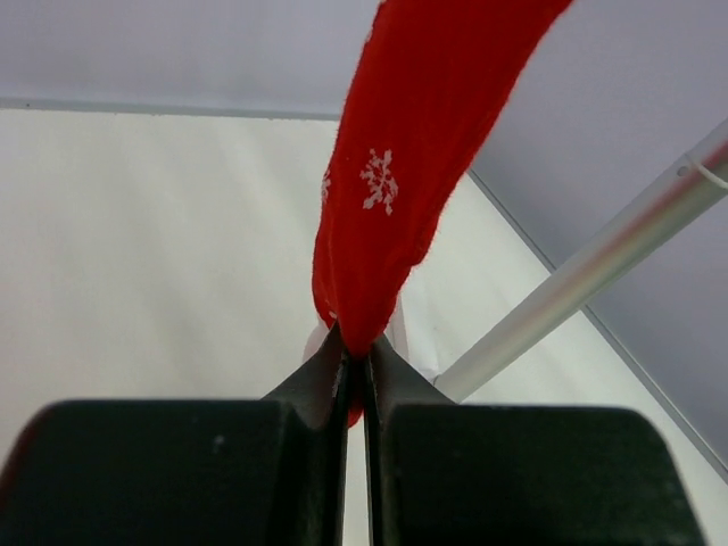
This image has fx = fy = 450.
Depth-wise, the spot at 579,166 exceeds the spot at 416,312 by twenty-two centimetres.
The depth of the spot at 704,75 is fifty-one centimetres.
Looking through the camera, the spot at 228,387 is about thirty centimetres away.
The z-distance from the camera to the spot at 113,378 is twenty-seven centimetres.
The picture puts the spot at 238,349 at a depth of thirty-two centimetres.
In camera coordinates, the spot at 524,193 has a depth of sixty-nine centimetres.
